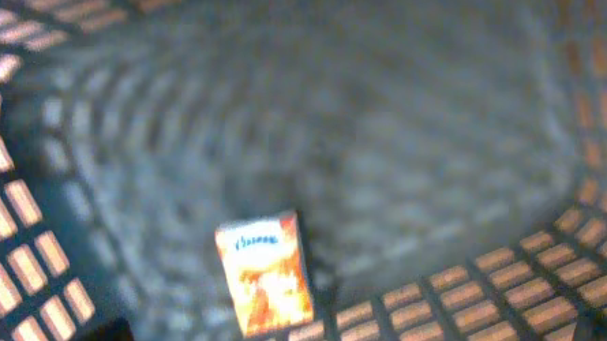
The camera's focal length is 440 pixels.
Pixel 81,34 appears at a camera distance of 27.5 cm.
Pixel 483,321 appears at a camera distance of 25.0 cm.
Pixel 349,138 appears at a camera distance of 30.6 cm.
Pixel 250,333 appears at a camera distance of 32.6 cm.
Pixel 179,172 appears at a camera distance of 30.8 cm.
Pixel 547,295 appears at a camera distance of 24.8 cm.
